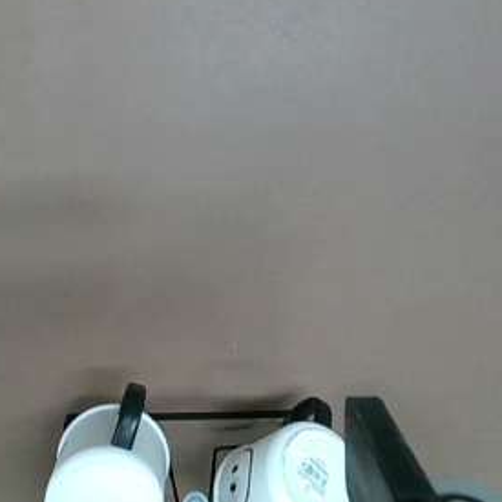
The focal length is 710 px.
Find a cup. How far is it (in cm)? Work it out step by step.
Pixel: (104, 490)
Opposite edges: (55, 468), (166, 480)
Size in pixels = sqrt((166 - 55)^2 + (480 - 468)^2) = 112 px
Real size: about 8.1 cm
Distance from the camera = focal length * real size / size in pixels = 710 * 8.1 / 112 = 51.3 cm
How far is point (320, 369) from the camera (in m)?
0.66
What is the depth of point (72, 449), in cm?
52.4
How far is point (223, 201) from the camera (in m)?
0.65
